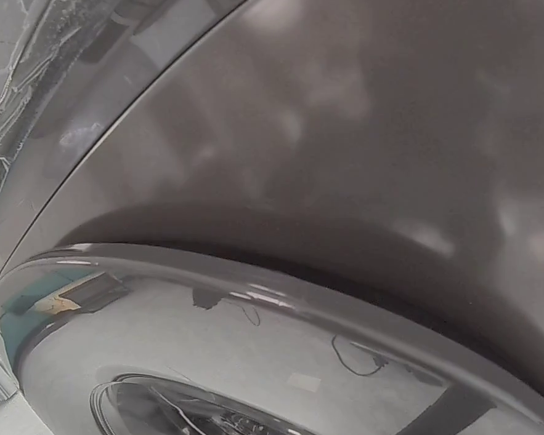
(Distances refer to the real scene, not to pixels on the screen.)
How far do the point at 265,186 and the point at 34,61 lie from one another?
83 mm

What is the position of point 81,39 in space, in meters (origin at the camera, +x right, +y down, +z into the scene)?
(-0.050, -0.052, 0.077)

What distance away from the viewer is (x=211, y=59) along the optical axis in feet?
0.24

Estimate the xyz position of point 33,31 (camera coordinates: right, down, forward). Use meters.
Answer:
(-0.068, -0.062, 0.077)

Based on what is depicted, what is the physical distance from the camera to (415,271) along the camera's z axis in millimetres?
77

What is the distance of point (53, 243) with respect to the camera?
125 mm

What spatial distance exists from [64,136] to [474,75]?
0.11 meters

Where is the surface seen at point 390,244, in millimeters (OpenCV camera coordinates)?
(29, 6, 77)

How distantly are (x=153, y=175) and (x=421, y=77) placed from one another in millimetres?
73

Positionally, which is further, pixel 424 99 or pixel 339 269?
pixel 339 269

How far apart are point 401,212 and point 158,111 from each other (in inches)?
2.60

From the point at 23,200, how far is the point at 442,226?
15.5 centimetres

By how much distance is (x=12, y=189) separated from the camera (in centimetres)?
11.6

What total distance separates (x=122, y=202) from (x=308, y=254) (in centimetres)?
6.3

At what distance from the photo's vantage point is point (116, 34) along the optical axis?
75 millimetres

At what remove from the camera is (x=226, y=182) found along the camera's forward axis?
0.09 meters

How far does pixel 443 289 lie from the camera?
0.08m

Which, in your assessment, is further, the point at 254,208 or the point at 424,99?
the point at 254,208

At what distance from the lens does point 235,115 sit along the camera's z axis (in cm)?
7.8

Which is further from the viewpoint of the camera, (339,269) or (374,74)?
(339,269)

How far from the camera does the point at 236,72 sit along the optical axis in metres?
0.07
